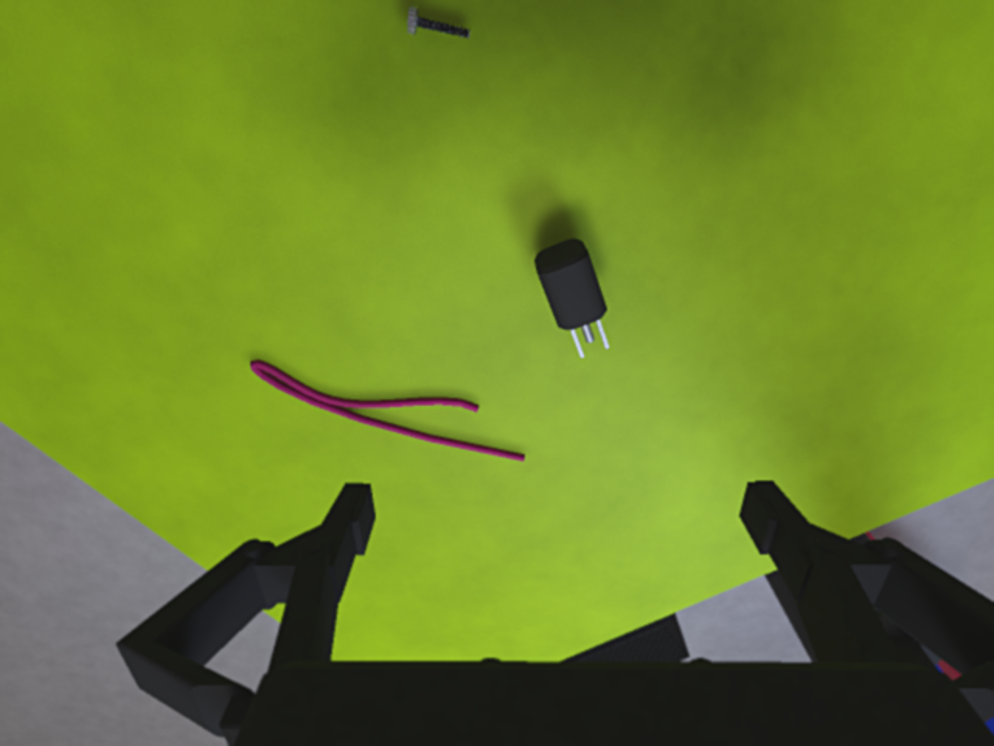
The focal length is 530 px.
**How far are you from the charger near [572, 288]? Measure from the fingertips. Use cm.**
11.0

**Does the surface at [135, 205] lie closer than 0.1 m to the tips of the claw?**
nope

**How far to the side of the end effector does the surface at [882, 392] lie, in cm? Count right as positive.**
19.7

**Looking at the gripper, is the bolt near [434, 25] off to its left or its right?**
left

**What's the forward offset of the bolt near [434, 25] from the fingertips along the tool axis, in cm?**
12.8

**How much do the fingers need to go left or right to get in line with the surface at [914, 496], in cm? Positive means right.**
24.4

